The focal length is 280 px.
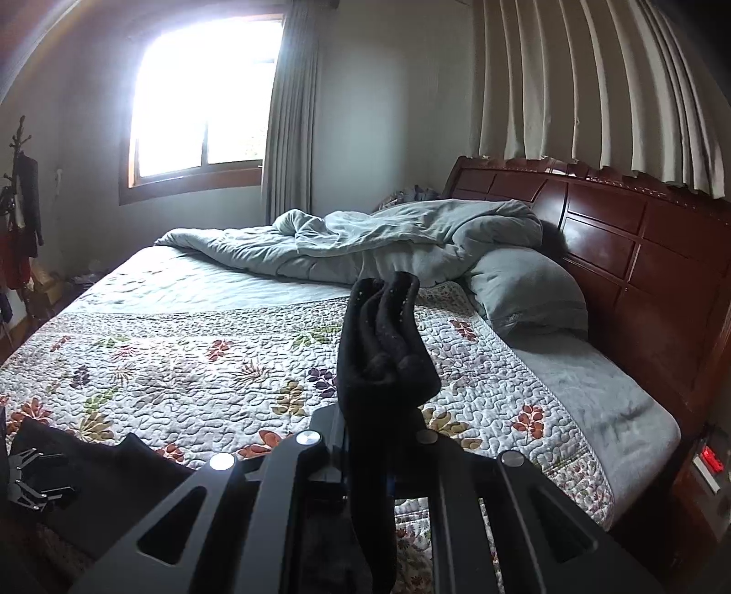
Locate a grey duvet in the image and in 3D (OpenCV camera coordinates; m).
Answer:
[389,241], at (0.077, -0.224, 0.915)

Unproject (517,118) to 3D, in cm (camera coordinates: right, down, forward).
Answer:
(76.5, -96.4, 101.0)

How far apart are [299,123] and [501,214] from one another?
1.64 meters

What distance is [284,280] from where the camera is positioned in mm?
1055

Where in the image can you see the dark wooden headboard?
[640, 246]

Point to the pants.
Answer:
(378, 357)

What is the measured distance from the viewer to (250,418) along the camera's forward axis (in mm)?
427

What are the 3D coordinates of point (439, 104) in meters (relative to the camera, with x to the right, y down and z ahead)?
(0.656, -1.834, 1.949)

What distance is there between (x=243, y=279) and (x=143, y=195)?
1657mm

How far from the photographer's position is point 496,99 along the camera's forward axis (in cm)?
109.9

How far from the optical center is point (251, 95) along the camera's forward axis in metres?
1.64

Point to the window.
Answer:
[200, 100]

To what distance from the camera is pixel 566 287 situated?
0.72 m

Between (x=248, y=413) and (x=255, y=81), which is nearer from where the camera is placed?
(x=248, y=413)

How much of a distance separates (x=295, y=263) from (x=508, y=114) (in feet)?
4.55

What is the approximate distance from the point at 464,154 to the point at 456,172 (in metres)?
0.15

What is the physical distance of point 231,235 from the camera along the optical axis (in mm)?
1317

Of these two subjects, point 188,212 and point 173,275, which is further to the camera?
point 188,212

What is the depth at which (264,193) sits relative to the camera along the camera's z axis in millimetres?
1854

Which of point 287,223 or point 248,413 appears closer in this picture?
point 248,413

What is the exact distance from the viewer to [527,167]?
108.8cm
